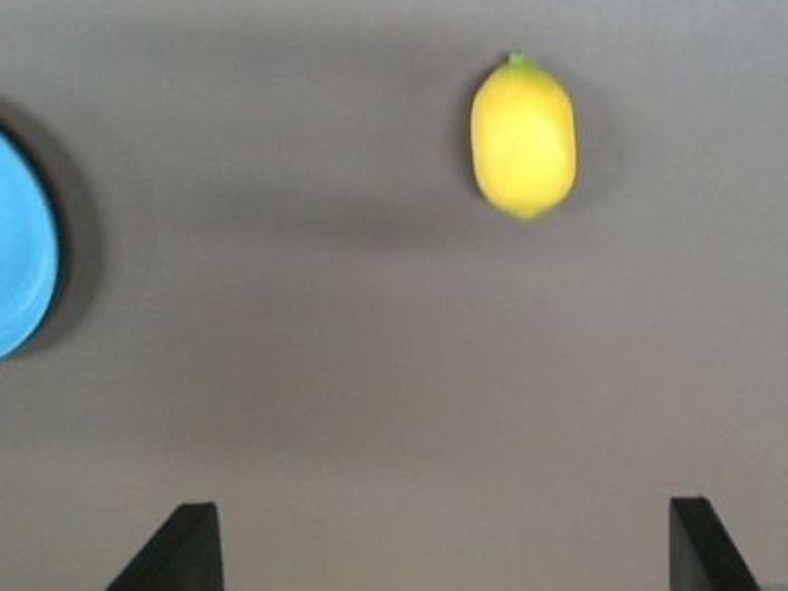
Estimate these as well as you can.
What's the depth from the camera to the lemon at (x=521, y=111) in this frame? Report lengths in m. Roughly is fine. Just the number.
0.41
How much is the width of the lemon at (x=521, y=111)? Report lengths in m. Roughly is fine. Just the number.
0.06
